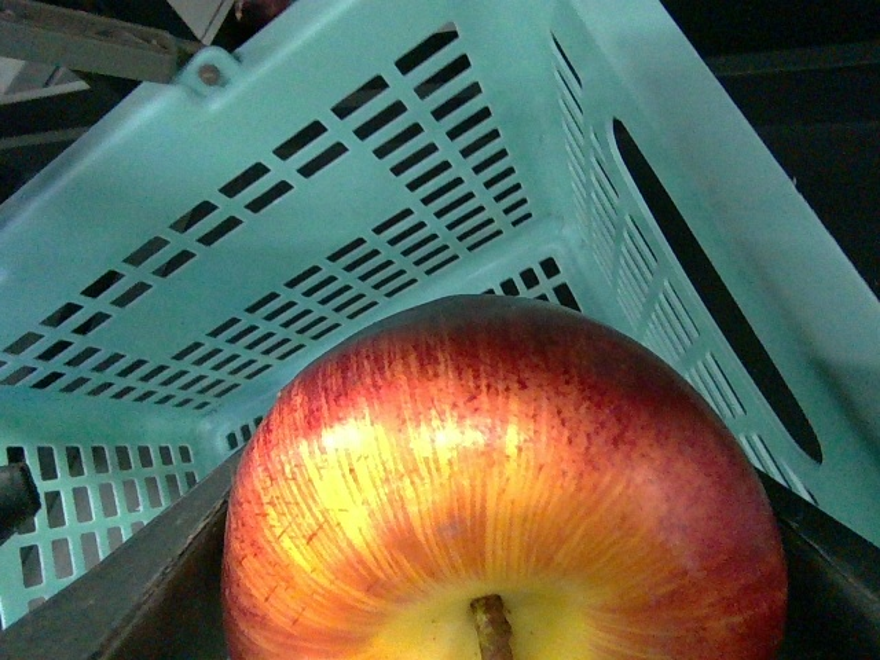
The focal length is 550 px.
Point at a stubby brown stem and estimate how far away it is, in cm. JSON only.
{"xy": [488, 627], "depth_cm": 6.5}
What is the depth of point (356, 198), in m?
0.262
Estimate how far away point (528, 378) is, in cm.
6.2
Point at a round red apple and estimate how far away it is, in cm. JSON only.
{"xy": [502, 510], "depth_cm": 6.0}
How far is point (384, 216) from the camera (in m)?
0.282
